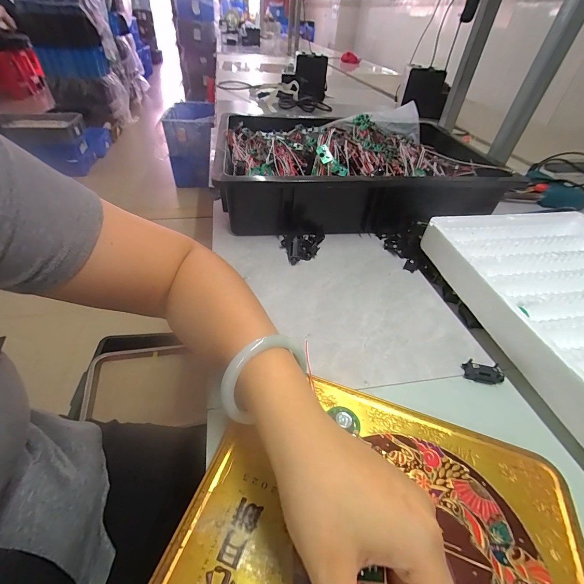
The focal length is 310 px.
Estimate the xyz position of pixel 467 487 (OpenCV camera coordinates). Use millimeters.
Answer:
(119, 133, 208)

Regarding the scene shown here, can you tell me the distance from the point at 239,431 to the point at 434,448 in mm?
146

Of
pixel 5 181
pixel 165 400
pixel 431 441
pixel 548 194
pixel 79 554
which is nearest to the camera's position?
pixel 5 181

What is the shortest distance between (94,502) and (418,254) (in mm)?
474

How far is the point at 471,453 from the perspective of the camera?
0.225 m

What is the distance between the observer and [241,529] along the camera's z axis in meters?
0.184

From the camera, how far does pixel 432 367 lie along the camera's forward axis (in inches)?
11.71

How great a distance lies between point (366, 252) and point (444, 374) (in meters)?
0.207

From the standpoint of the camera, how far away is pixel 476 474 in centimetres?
21.4

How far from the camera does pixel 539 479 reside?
21.4 centimetres

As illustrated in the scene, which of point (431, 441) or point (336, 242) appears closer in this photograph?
point (431, 441)

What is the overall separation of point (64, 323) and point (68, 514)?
0.726m

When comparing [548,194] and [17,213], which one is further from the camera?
[548,194]

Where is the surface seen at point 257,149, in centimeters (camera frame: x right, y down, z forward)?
(-5.6, -23.3, 49.8)

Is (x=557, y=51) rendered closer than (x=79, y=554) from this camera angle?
No

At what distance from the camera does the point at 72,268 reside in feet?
0.697

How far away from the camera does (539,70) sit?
48.2 centimetres

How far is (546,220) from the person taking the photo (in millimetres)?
419

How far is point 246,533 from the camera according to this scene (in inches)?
7.21

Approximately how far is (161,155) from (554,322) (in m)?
2.648

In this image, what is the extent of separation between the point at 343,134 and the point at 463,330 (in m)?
0.370

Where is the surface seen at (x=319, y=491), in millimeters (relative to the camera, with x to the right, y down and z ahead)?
(13, 93, 143)

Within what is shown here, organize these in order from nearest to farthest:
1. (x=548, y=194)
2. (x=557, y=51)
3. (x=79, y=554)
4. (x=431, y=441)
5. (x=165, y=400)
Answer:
(x=431, y=441), (x=79, y=554), (x=557, y=51), (x=548, y=194), (x=165, y=400)
